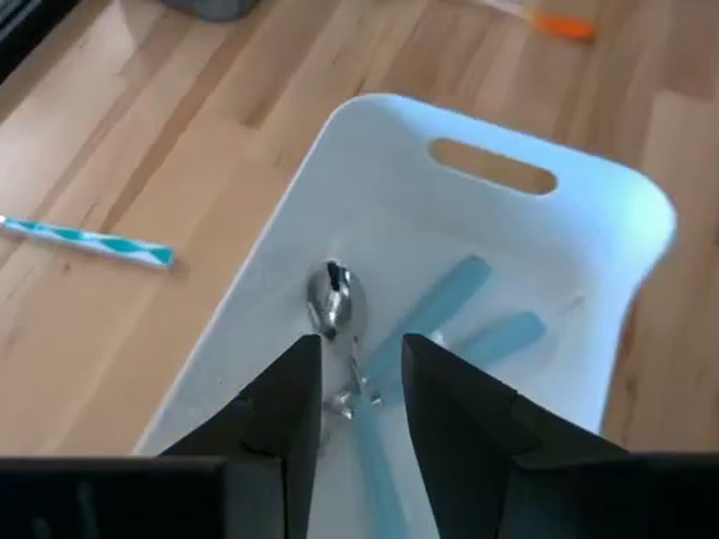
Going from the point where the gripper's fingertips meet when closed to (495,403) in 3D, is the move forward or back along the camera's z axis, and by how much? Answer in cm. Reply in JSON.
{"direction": "back", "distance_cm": 3.7}

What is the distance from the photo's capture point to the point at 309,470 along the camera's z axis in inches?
3.12

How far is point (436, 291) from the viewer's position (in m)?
0.25

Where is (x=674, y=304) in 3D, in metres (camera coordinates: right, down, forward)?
(0.163, 0.018, 0.263)

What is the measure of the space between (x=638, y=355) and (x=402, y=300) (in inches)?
4.70

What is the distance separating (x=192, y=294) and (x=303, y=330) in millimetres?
64

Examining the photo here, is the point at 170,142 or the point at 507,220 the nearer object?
the point at 507,220

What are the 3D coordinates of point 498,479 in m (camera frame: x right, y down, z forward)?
(0.018, 0.027, 0.063)

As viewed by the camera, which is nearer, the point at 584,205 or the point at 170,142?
the point at 584,205

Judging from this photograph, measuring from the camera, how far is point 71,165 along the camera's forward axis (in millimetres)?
286

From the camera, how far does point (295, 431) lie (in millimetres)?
63

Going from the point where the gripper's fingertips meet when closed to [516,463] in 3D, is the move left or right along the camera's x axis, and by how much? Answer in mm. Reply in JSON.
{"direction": "right", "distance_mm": 17}

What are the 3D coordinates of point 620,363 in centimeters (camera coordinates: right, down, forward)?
(12.8, 4.6, 24.7)

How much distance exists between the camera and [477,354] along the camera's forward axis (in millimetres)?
236

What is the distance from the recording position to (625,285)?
0.20m

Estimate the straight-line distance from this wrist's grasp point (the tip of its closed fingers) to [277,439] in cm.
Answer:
5.1

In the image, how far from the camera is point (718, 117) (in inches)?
12.75

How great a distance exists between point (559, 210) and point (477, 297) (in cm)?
5.8

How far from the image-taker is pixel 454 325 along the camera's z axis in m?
0.25

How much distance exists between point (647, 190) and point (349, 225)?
136mm

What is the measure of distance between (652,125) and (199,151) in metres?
0.28

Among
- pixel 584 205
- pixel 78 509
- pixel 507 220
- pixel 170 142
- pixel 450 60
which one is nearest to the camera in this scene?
pixel 78 509

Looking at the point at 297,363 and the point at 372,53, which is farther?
the point at 372,53

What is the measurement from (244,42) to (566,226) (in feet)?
0.83

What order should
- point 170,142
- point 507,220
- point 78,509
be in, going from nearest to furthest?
point 78,509, point 507,220, point 170,142

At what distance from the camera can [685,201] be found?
0.29 metres

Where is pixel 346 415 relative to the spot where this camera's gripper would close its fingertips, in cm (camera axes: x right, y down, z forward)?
(-0.7, 4.7, 11.2)
